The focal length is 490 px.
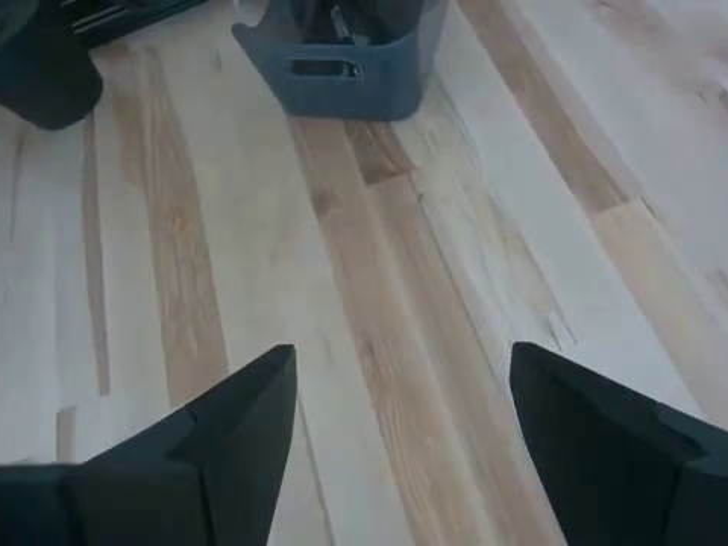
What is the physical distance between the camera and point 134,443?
0.063 metres

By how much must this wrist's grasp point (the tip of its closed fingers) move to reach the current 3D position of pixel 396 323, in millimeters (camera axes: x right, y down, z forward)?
(13, 15, 220)

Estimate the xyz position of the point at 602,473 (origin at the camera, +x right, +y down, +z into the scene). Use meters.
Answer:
(0.036, 0.030, 0.073)

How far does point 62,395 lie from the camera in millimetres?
354

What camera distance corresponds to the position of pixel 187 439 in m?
0.064

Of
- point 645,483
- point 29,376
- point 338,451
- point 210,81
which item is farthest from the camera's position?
point 210,81

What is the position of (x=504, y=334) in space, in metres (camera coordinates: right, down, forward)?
(0.089, 0.039, 0.313)

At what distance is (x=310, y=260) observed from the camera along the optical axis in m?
0.361

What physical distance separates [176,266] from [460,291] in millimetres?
218

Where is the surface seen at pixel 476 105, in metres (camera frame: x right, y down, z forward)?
(0.089, -0.132, 0.389)

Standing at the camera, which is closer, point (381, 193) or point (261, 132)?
point (381, 193)

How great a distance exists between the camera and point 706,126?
1.128 ft

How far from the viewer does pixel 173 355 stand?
350 millimetres

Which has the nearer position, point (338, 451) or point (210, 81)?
point (338, 451)

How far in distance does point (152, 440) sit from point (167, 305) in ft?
1.075

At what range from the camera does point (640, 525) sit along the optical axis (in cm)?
6.5

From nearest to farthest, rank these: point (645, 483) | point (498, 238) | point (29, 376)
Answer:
point (645, 483), point (498, 238), point (29, 376)

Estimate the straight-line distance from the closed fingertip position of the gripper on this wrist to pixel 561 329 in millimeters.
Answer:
229

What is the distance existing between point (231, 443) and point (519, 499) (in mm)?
254

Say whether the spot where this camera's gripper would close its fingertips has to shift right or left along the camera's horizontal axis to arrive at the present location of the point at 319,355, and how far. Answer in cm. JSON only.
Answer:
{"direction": "left", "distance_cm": 3.9}

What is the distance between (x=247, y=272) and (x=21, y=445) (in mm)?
202

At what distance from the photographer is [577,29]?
40.0 centimetres

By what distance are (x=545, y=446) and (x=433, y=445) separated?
0.215m

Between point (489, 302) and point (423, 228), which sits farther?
point (423, 228)

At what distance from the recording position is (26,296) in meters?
0.397

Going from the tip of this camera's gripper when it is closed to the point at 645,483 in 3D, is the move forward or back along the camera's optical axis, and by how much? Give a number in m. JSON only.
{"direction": "back", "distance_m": 0.045}

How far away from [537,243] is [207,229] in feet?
0.817
